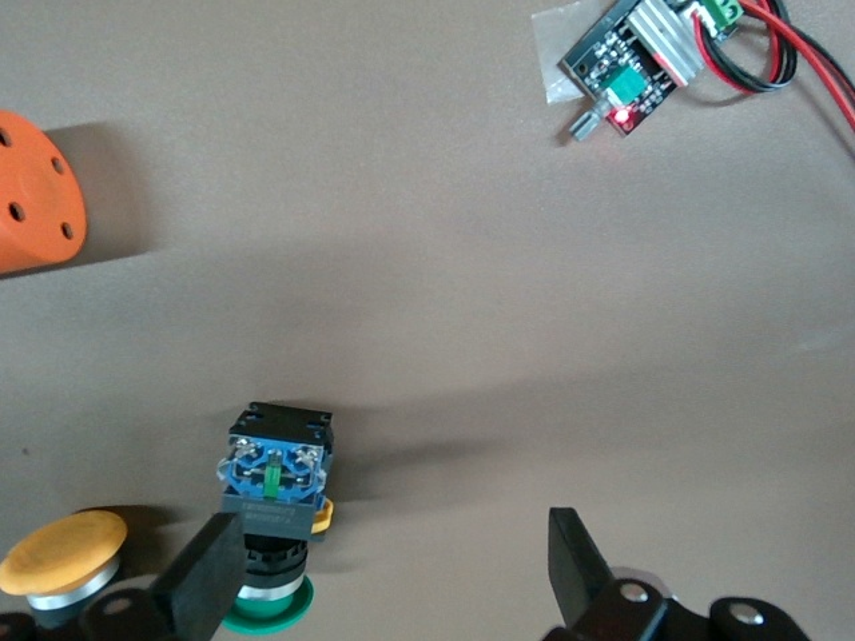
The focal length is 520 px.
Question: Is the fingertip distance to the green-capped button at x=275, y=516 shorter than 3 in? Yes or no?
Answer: yes

